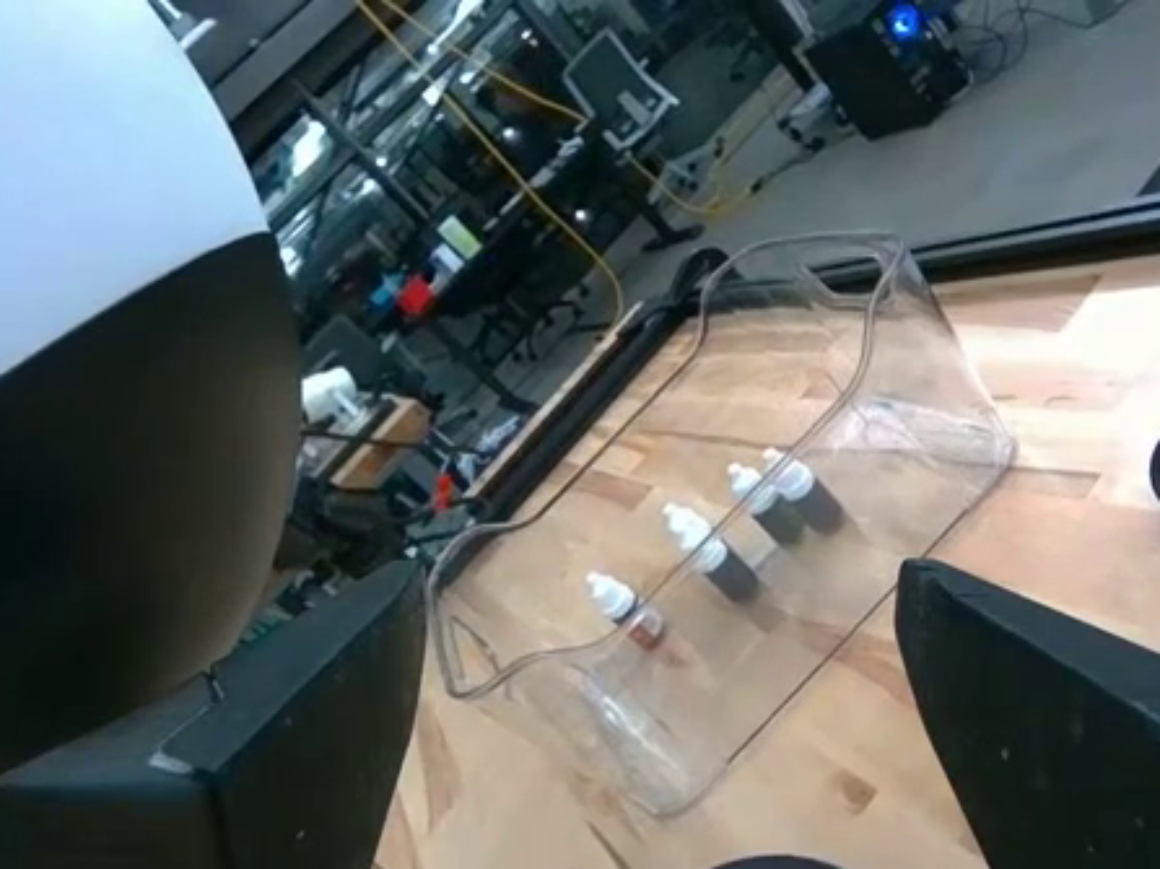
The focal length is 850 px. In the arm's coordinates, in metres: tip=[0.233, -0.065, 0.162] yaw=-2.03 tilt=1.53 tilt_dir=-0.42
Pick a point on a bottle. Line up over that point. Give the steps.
Bottle: pixel (717, 561)
Where the gripper would land: below the picture
Offset right in the picture ≈ -0.076 m
Offset up in the picture ≈ 0.278 m
Picture right, in the arm's axes = (cos(yaw), sin(yaw)) = (cos(-2.03), sin(-2.03)) = (-0.443, -0.896)
Picture up, in the arm's axes = (-sin(yaw), cos(yaw)) = (0.896, -0.443)
Move = offset right × picture right + offset up × picture up = -0.076 × (-0.443, -0.896) + 0.278 × (0.896, -0.443) = (0.283, -0.055) m
New position = tip + move = (0.233, -0.065) + (0.283, -0.055) = (0.516, -0.120) m
Distance to move = √(0.283² + (-0.055)²) = 0.288 m
Lined up to begin with (within 0.02 m)? 0.288 ≥ 0.02, so no
